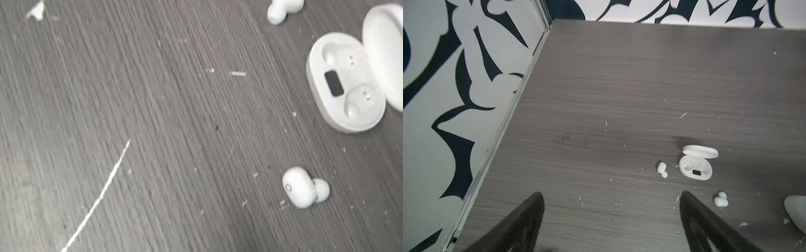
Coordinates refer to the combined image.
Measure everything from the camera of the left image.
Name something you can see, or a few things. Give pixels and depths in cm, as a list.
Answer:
- open white oval charging case [344, 83]: 20.1 cm

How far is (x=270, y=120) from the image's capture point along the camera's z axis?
215 mm

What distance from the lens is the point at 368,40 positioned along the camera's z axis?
0.668 ft

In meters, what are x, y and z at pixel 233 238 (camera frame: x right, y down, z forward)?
(0.019, 0.058, 0.200)

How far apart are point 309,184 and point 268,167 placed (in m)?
0.03

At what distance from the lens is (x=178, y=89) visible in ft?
0.72

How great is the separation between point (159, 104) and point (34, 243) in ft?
0.30

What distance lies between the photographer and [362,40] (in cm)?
22.8

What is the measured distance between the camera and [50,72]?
0.22 metres

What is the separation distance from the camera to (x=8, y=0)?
9.03 inches

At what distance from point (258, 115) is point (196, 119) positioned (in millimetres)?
38

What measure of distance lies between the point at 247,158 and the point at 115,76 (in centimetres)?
9.2

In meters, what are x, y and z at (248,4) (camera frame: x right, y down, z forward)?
(0.033, -0.077, 0.232)

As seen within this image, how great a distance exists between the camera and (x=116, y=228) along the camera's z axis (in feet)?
0.66

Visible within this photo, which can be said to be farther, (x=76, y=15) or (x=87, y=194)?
(x=76, y=15)

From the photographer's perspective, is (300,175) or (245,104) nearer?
(300,175)

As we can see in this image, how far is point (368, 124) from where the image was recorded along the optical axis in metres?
0.20
